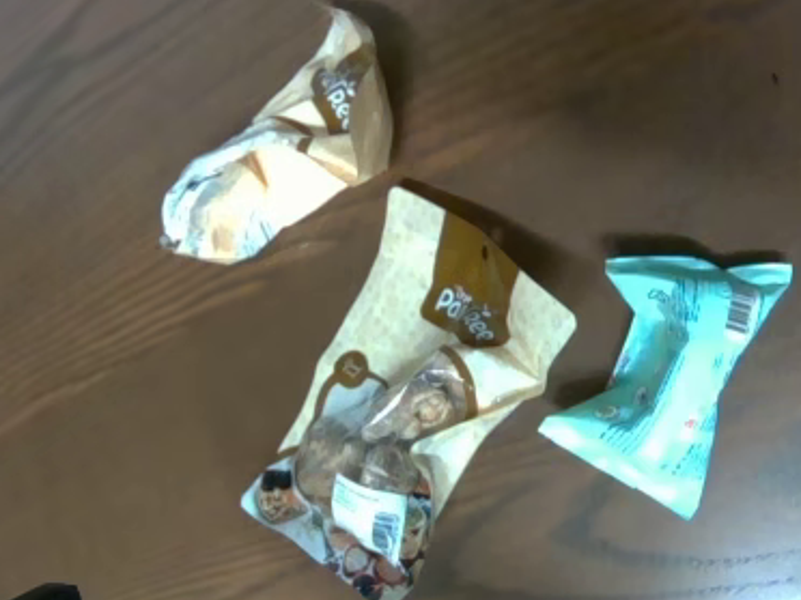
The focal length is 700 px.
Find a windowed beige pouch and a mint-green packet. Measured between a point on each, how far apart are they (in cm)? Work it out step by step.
Windowed beige pouch: at (414, 401), depth ~ 38.7 cm
Mint-green packet: at (670, 379), depth ~ 31.7 cm
Difference in the image plane ~ 11.7 cm
Depth difference = 38.7 - 31.7 = 7.0 cm
Straight-line distance = sqrt(difference in the image plane**2 + depth difference**2) = sqrt(11.7**2 + 7.0**2) = 13.6 cm
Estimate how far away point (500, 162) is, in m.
0.398
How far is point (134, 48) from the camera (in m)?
0.515
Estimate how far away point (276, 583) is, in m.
0.473
